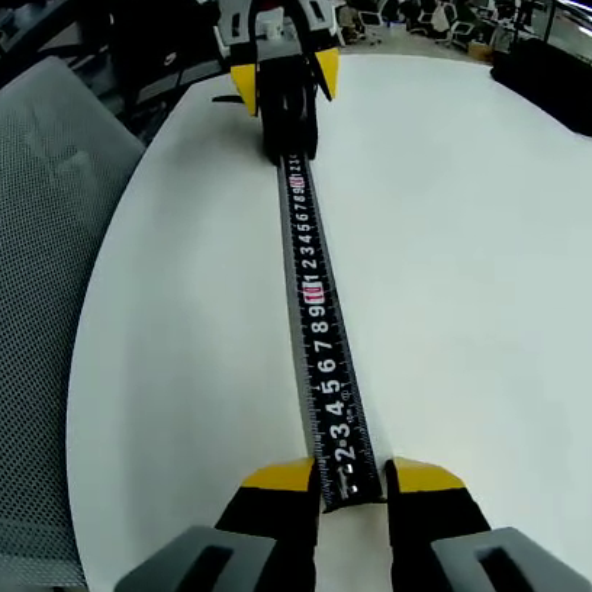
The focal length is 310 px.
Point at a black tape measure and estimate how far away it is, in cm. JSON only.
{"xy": [330, 398], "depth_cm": 13.3}
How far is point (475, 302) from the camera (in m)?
0.166
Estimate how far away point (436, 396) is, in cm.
14.1
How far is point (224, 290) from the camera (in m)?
0.172
